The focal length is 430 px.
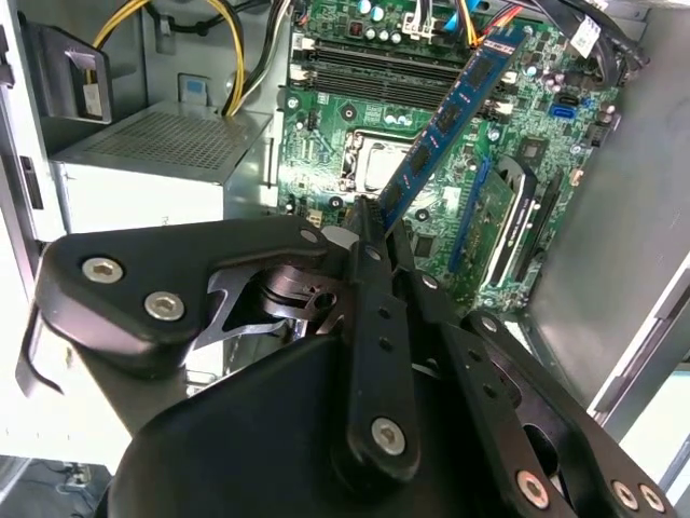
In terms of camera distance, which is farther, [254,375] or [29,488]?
[29,488]

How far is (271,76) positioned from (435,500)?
316mm

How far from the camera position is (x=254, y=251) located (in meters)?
0.10

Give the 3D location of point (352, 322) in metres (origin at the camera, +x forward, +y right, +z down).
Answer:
(0.090, 0.002, 0.014)

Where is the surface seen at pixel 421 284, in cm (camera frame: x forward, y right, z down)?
(12.7, 2.3, 0.9)

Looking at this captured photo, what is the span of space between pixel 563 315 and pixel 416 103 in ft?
0.69

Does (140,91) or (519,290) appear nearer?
(140,91)

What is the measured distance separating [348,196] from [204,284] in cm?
28.1

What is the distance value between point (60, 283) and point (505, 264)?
0.958 ft

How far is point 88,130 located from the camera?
237mm

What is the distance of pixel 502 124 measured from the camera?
0.31 metres

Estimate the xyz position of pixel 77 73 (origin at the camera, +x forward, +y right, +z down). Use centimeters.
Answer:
(18.5, -11.7, -8.0)

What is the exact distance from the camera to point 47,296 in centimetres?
7.1

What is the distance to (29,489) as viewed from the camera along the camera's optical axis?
6.493ft

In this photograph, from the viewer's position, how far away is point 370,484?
0.201 ft

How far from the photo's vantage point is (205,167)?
222mm

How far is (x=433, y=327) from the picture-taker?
10.6cm

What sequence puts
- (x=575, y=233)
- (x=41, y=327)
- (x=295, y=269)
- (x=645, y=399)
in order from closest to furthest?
(x=41, y=327) < (x=295, y=269) < (x=645, y=399) < (x=575, y=233)

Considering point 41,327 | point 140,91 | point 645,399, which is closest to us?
point 41,327

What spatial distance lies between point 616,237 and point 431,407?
280 mm

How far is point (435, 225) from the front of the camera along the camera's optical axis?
372 millimetres

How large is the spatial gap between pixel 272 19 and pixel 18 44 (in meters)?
0.17

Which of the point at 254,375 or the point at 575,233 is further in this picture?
the point at 575,233
